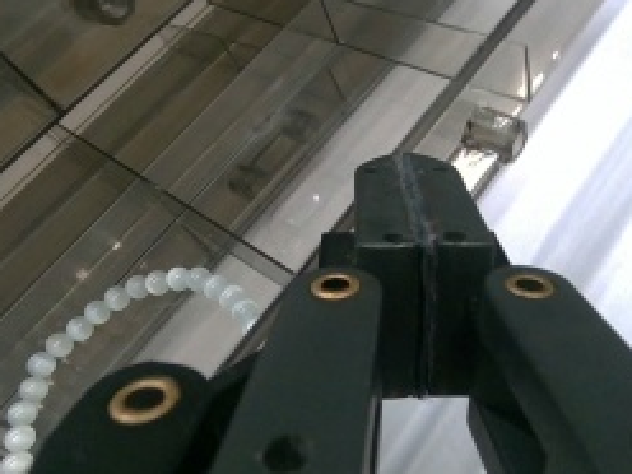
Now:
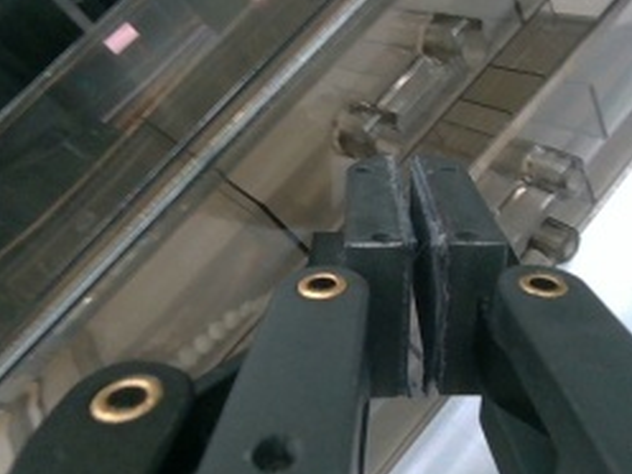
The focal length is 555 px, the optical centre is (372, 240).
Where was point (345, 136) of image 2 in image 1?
out of view
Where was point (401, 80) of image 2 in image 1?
out of view
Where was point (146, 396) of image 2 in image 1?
on the gripper
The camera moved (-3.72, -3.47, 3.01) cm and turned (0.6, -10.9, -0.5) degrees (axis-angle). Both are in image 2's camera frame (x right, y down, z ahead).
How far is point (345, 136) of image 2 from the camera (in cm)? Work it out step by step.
Match in image 1: out of view, so can't triangulate
Estimated depth ≈ 10.5 cm
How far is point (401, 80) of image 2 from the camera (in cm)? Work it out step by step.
Match in image 1: out of view, so can't triangulate
Estimated depth ≈ 10.9 cm
